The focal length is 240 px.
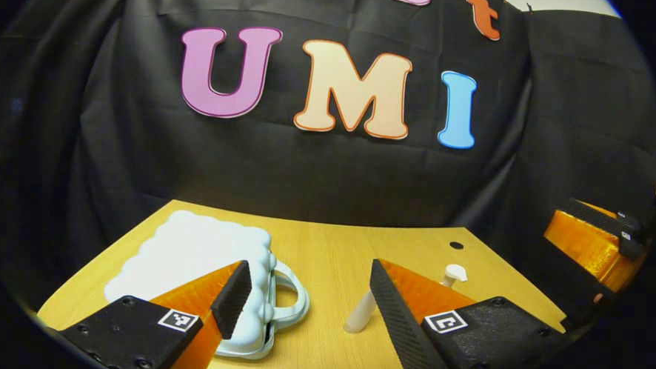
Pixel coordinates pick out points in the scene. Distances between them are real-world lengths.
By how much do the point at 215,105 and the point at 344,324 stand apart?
673 mm

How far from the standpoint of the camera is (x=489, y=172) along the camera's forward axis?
78.0cm

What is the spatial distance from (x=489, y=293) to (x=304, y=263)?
0.505 m

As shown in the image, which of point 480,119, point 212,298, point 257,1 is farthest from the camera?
point 480,119

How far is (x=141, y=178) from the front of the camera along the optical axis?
2.086 feet

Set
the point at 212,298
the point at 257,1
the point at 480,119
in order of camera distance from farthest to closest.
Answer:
the point at 480,119 > the point at 257,1 > the point at 212,298

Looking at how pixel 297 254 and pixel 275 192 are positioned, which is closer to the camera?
pixel 297 254

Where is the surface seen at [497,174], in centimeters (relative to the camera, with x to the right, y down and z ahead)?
(69.9, -2.7, 79.7)

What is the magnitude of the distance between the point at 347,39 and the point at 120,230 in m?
1.149

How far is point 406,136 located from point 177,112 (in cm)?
70.4

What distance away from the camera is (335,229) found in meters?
0.734

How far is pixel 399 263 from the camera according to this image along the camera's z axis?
592 mm

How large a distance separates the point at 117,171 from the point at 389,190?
96.2 cm

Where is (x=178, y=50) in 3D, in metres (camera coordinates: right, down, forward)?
(-0.449, -0.448, 0.499)

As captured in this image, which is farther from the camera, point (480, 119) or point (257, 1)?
point (480, 119)

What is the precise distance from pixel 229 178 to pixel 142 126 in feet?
1.185

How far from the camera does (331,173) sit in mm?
702

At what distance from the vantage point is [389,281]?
0.116 metres

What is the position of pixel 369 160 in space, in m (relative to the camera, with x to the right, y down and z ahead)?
(0.126, -0.081, 0.700)

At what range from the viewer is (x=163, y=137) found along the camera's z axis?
1.955 ft

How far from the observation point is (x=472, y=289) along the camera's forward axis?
48.1 cm

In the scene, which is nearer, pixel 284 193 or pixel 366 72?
pixel 366 72

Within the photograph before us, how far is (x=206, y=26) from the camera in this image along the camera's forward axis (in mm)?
486
